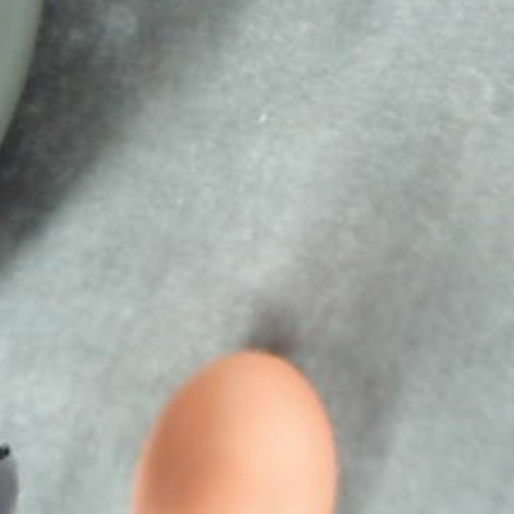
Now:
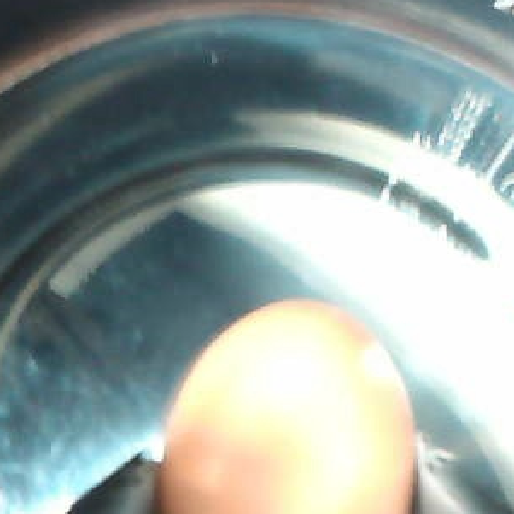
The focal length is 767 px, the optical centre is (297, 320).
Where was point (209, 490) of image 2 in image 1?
moved
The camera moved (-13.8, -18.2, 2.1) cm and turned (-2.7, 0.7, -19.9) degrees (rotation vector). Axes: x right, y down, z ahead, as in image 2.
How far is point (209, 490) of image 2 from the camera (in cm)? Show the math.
Match in image 1: it moved, so can't triangulate
Estimated depth ≈ 11.1 cm
